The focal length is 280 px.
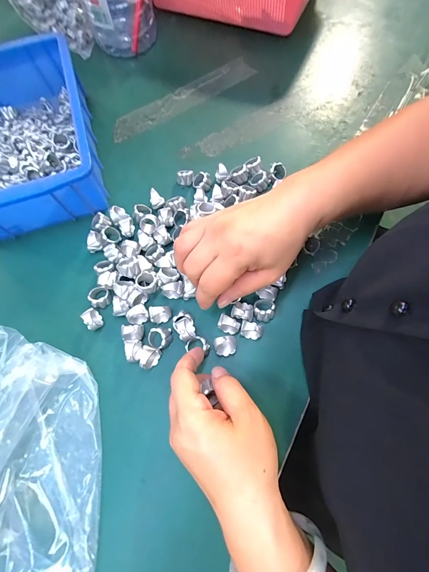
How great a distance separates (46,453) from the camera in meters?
0.252

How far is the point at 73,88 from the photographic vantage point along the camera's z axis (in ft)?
1.013

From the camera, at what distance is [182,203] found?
1.067 feet

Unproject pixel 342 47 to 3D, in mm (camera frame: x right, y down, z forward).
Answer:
(190, -355, 415)

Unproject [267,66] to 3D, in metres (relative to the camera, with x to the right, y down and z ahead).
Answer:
(0.078, -0.326, 0.415)

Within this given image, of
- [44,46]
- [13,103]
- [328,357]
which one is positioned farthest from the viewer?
[13,103]

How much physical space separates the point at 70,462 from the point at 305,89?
0.528m

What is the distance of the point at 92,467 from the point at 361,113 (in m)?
0.518

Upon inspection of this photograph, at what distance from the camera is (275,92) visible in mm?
399

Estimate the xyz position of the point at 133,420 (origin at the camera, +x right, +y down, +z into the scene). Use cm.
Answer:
(-7.6, 12.6, 26.2)

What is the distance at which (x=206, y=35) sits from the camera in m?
0.449

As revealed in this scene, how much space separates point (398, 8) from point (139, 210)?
52.5cm

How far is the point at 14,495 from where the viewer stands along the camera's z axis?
9.17 inches

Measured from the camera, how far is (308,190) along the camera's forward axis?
22.9cm

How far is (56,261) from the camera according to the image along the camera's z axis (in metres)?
0.327

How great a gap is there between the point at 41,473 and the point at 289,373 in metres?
0.239

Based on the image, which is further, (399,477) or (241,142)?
(241,142)

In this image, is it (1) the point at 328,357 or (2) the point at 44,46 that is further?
(2) the point at 44,46

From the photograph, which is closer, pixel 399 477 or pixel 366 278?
pixel 399 477

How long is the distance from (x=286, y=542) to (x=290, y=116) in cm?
44.1

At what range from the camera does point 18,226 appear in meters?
0.322

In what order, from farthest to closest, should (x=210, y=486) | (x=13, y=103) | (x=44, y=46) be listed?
(x=13, y=103) > (x=44, y=46) > (x=210, y=486)

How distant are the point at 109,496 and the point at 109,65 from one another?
0.564 metres
